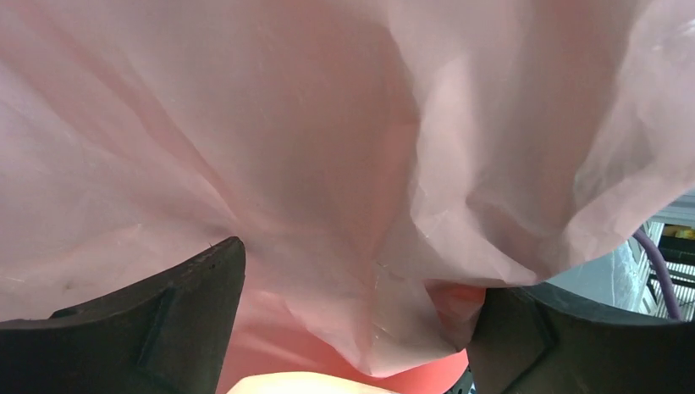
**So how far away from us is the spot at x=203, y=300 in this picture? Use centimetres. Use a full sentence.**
In camera coordinates, the spot at x=203, y=300 has a depth of 10.7 cm.

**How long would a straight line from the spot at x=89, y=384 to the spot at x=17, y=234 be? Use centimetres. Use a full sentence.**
The 3D distance between the spot at x=89, y=384 and the spot at x=17, y=234 comes to 9.1 cm.

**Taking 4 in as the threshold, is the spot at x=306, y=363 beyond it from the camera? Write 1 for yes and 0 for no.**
1

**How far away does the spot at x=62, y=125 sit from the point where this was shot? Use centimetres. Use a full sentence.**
The spot at x=62, y=125 lies at roughly 13.0 cm from the camera.

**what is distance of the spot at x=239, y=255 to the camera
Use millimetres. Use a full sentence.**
The depth of the spot at x=239, y=255 is 141 mm.

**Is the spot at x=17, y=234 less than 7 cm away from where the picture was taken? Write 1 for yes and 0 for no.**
0

